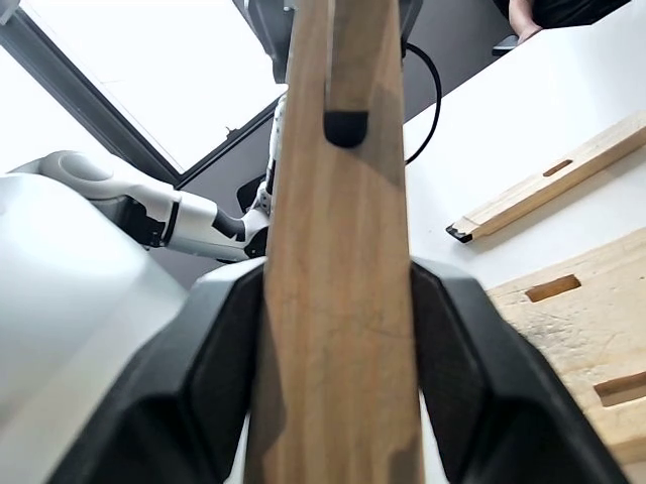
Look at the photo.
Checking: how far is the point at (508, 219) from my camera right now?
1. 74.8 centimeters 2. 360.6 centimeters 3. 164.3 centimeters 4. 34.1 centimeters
4
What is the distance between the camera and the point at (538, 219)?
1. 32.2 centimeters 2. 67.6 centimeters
1
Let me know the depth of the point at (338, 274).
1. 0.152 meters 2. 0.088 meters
2
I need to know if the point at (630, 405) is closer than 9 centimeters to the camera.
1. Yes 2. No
2
